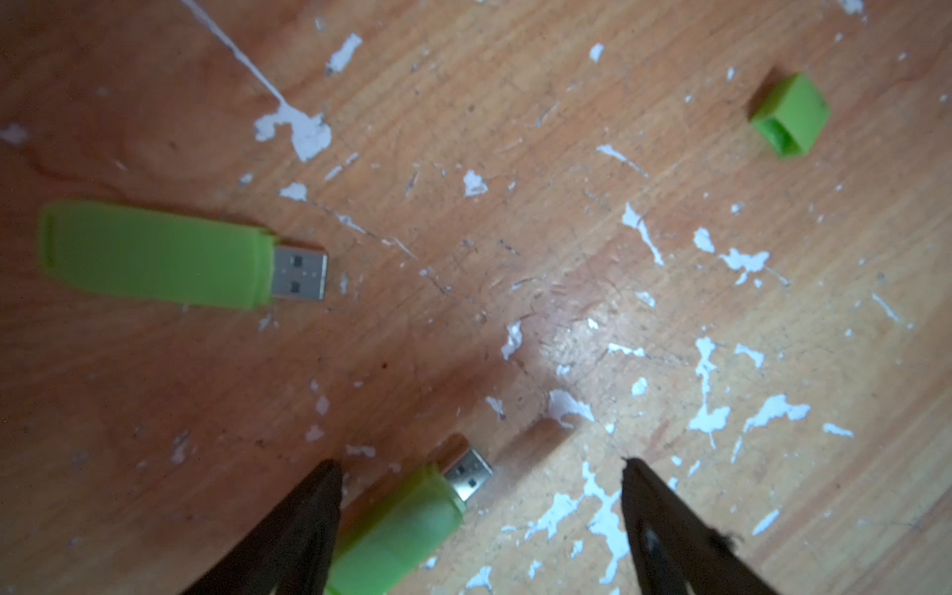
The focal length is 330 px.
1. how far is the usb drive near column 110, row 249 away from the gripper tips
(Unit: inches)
3.9 in
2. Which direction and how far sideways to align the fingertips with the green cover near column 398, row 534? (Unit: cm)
2.3 cm to the left
